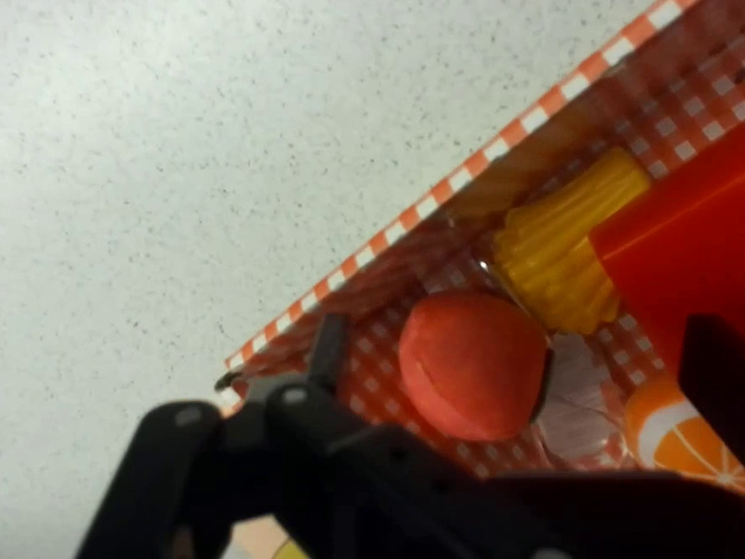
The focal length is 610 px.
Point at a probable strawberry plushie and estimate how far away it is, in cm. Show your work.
Pixel: (474, 367)
Endpoints: (398, 350), (542, 381)
Apparent span = √((542 − 398)² + (381 − 350)²) = 147 px
Actual span ≈ 4.8 cm
Distance from the camera = focal length × actual span ÷ apparent span = 610 × 4.8 ÷ 147 = 19.9 cm
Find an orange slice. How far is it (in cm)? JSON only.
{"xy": [679, 438], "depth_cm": 20.3}
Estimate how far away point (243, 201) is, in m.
0.274
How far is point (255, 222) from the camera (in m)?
0.276
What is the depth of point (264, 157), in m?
0.264
